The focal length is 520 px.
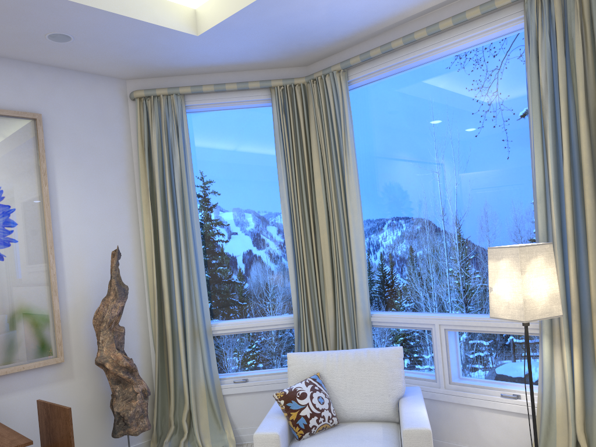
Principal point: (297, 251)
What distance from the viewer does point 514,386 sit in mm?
2664

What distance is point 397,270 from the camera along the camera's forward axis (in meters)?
3.19

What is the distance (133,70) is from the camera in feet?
10.8

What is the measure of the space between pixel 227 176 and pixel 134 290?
987 mm

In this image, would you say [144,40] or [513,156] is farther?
[144,40]

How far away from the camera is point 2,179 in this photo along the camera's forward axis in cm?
287

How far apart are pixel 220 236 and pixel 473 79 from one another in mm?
1858

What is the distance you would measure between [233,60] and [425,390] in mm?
2340

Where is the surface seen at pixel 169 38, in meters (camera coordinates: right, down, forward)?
(-0.72, -1.18, 2.86)

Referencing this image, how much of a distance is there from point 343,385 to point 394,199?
1.18 metres

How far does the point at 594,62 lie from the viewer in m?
2.25

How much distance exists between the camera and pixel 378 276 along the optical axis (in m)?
3.29

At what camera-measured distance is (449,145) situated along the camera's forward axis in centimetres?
289

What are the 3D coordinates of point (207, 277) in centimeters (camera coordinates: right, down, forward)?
(-62, 18, 355)

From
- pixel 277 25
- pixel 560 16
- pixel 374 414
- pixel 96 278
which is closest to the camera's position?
pixel 560 16

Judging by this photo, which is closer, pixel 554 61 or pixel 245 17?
pixel 554 61

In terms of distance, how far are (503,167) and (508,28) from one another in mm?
690

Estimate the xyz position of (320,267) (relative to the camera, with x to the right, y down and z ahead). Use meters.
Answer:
(0.15, 0.11, 3.46)

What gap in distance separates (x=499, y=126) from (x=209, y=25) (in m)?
1.63

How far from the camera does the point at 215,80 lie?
3.47m

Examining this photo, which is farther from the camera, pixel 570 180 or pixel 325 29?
pixel 325 29

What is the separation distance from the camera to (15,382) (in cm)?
286

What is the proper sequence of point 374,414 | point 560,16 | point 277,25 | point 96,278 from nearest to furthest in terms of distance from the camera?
point 560,16 → point 374,414 → point 277,25 → point 96,278
